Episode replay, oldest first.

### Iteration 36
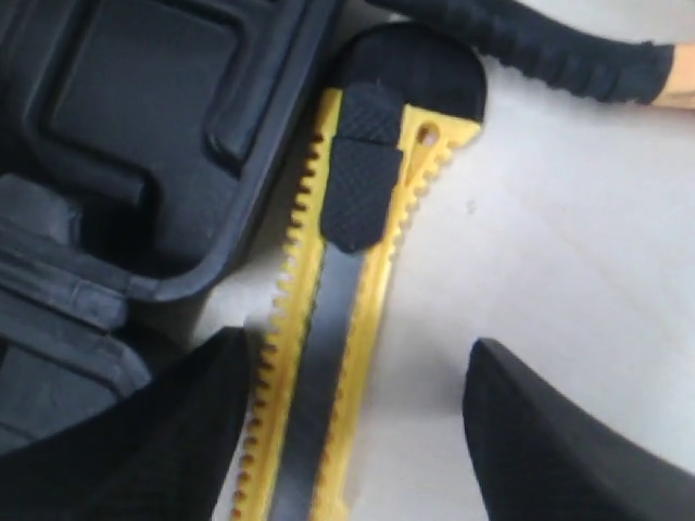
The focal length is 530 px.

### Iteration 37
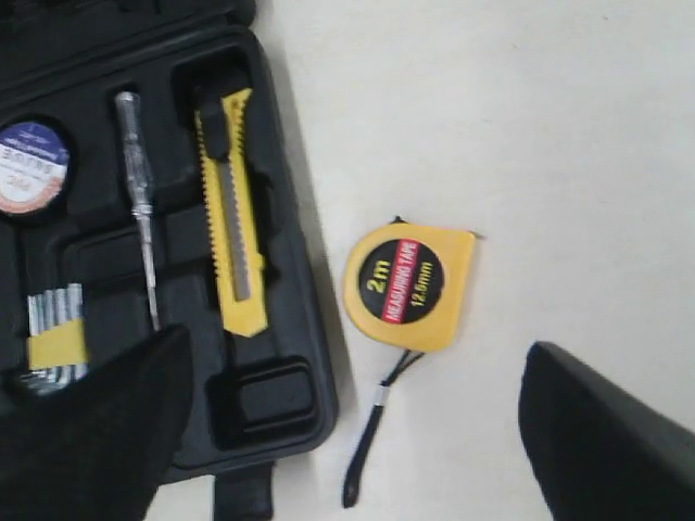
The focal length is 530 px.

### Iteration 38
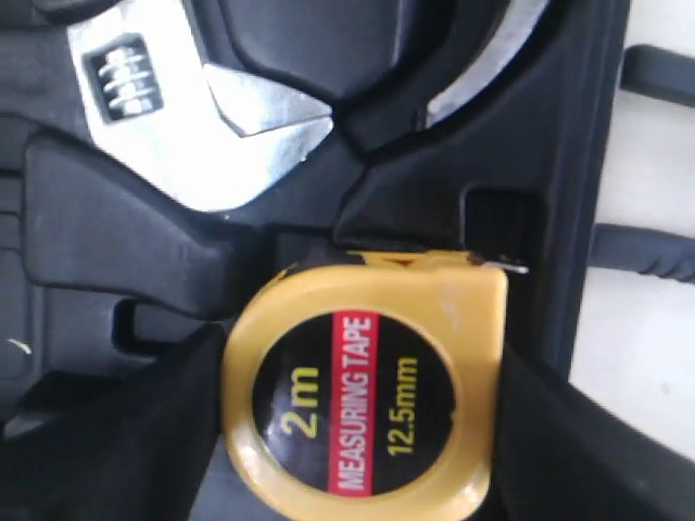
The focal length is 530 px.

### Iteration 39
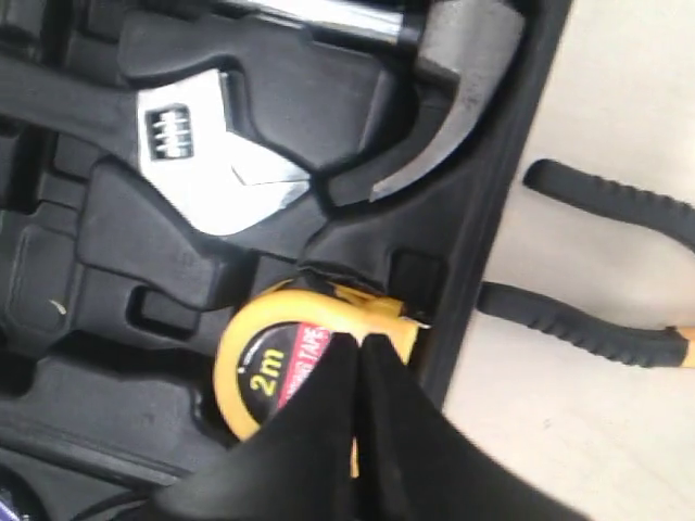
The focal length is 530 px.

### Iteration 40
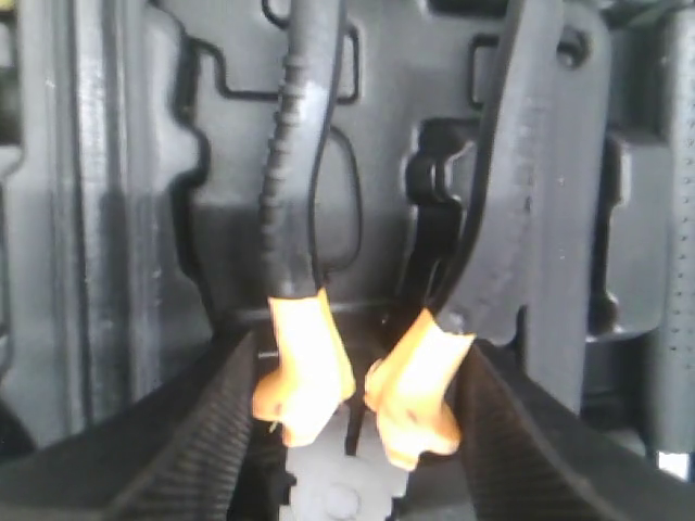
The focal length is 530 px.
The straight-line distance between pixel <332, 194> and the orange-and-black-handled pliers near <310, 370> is 4.3 cm.
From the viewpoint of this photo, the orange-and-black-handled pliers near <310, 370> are 10.8 cm away.
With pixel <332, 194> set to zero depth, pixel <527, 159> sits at -3.1 cm.
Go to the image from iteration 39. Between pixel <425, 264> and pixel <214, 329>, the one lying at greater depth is pixel <214, 329>.
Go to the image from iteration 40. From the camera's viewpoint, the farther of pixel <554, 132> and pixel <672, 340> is pixel <672, 340>.
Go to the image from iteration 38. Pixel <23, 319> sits 14.7 cm from the camera.
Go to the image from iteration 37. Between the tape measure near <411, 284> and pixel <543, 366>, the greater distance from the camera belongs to the tape measure near <411, 284>.
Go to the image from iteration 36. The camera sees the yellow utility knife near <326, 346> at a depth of 12.1 cm.
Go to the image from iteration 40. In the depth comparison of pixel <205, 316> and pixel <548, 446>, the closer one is pixel <548, 446>.
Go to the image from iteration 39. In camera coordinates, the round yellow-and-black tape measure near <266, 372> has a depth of 16.4 cm.
